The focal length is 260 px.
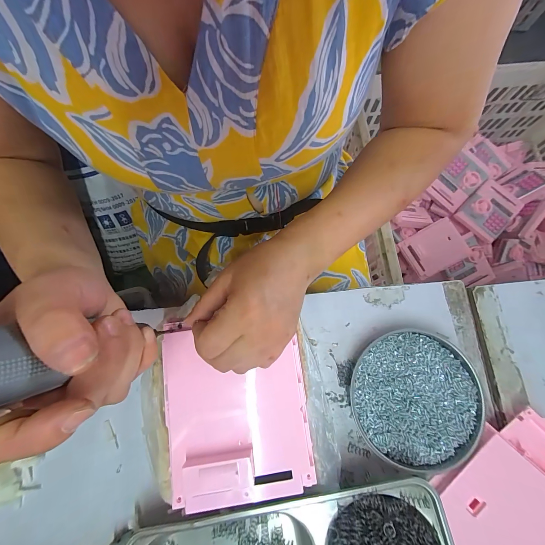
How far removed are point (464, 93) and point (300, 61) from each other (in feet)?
0.58

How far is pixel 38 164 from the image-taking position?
0.875 feet

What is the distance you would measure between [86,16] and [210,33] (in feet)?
0.21

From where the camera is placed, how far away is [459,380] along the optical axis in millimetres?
277

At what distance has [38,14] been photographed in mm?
132

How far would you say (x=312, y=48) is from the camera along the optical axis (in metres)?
0.15

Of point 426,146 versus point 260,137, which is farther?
point 426,146

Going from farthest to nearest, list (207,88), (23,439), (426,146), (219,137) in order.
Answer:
1. (426,146)
2. (219,137)
3. (207,88)
4. (23,439)

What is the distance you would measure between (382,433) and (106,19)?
1.257ft

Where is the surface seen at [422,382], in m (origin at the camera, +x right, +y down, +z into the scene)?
(0.157, 0.116, 0.275)

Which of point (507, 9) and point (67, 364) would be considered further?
point (507, 9)

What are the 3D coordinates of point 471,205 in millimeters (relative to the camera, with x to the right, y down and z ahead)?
(584, -196, 770)

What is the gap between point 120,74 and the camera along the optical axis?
155 millimetres

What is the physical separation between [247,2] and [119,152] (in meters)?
0.12

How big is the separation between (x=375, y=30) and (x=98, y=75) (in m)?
0.17

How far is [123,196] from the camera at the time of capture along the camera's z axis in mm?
714

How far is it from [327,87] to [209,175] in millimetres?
106

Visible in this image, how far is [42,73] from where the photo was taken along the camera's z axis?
0.15m

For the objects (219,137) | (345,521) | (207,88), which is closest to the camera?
(207,88)

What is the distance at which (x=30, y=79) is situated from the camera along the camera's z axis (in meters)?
0.15

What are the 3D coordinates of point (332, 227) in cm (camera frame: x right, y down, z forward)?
(5.3, -3.9, 23.0)

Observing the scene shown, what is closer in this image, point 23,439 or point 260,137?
point 23,439

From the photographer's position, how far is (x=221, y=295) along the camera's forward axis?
0.737ft
